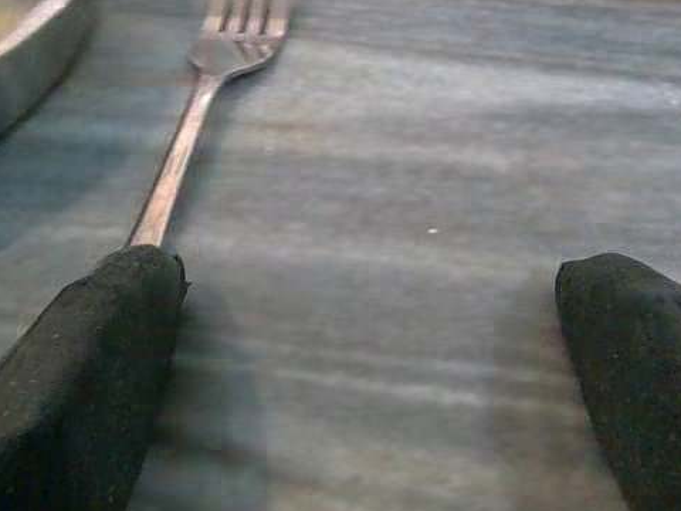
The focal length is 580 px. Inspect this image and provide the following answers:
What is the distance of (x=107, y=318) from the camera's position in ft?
0.225

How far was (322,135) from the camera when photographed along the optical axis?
13.0 cm

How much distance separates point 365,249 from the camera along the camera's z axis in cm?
11.2

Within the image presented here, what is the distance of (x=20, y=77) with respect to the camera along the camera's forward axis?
108 mm

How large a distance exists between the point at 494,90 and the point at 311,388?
0.085m

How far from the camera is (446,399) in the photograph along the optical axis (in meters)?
0.095

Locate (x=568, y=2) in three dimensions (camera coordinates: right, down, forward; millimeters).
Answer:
(63, -70, 160)

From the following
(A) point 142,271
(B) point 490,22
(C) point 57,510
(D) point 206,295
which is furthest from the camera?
(B) point 490,22

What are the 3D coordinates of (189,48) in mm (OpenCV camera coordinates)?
(-40, -54, 148)

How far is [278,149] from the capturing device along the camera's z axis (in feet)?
0.417

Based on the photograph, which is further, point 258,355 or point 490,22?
point 490,22

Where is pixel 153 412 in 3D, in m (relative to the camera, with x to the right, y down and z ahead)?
(-0.028, 0.023, 0.084)

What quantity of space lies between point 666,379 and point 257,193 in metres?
0.080

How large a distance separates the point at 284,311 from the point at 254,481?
0.097 feet

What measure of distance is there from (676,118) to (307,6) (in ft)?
0.322

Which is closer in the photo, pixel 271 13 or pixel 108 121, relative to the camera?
pixel 108 121

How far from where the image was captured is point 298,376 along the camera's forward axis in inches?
3.84

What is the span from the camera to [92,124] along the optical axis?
13.1 centimetres

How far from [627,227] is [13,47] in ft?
0.393

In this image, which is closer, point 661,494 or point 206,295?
point 661,494

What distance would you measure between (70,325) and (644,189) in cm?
11.1

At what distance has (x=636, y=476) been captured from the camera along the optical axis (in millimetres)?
77

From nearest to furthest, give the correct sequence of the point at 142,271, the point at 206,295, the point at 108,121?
the point at 142,271 → the point at 206,295 → the point at 108,121
